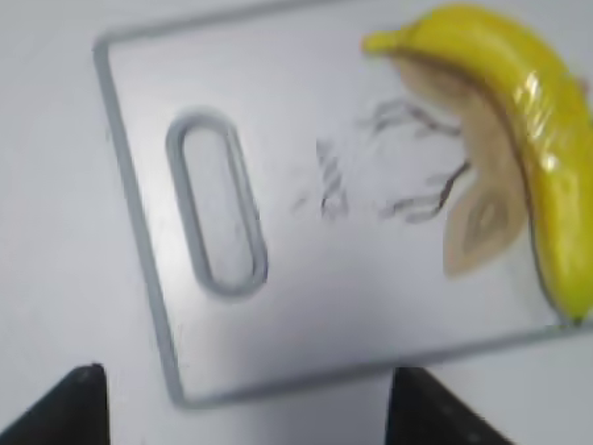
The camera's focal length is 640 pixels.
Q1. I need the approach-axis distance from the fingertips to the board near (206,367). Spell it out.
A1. two hundred three millimetres

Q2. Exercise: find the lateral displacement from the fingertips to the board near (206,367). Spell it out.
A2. twenty millimetres to the left

